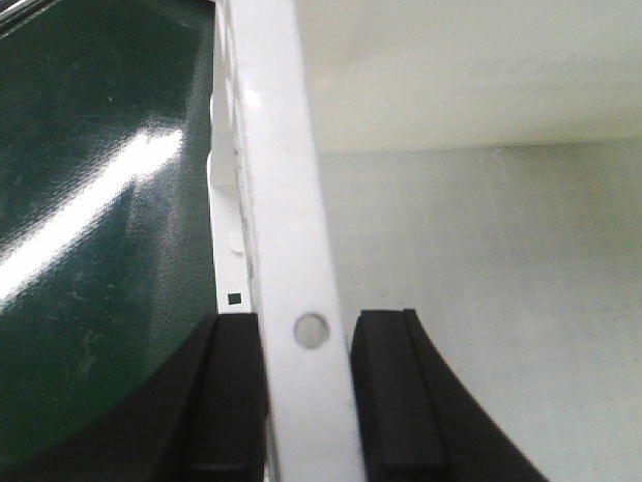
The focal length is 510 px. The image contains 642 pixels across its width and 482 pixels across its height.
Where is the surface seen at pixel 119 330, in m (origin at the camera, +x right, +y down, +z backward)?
(-0.141, 0.062, -0.361)

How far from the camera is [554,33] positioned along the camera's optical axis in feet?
0.767

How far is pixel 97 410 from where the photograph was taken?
0.311 m

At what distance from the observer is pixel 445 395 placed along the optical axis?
85 mm

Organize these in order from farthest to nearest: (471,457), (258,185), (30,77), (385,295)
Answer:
1. (30,77)
2. (385,295)
3. (258,185)
4. (471,457)

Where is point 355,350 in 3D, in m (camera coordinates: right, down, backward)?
(0.007, 0.021, -0.099)

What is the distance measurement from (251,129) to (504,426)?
0.286m

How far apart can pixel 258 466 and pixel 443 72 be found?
22.1 centimetres

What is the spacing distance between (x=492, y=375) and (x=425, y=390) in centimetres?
27.3

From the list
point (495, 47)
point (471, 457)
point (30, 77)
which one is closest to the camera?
point (471, 457)

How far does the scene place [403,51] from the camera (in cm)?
22.5

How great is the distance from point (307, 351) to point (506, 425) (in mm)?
276

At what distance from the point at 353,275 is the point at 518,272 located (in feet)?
0.383

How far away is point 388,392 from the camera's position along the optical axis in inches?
3.34

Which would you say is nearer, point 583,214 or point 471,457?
point 471,457

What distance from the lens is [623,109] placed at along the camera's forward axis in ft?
1.118

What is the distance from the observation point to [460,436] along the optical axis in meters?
0.076

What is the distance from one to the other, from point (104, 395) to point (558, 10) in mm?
338

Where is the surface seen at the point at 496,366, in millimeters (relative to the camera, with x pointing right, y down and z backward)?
(112, 80, -337)

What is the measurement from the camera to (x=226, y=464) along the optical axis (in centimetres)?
7.4

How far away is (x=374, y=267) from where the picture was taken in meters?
0.335
